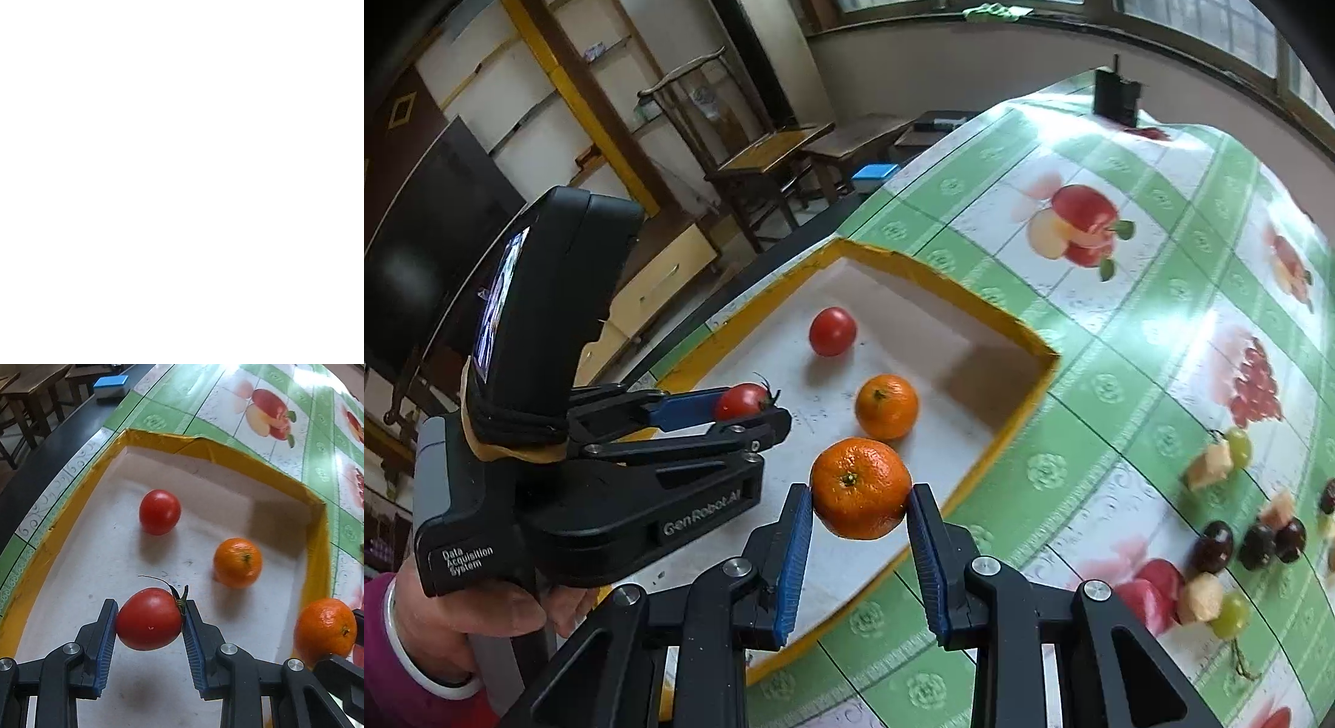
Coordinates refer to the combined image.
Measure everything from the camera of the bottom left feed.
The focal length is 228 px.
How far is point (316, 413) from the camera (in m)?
0.232
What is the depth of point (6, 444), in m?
1.257
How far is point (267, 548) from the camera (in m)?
0.175
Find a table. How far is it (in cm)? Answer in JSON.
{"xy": [320, 467], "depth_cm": 21.6}
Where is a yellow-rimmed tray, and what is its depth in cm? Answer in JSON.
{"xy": [225, 450], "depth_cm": 15.5}
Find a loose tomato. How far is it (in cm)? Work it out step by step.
Position in the image: (159, 511)
Endpoints: (155, 535), (164, 490)
Apparent size = √((164 - 155)² + (535 - 490)²) = 46 px
True size ≈ 3.3 cm
Distance = focal length · true size / apparent size = 228 · 3.3 / 46 = 16.4 cm
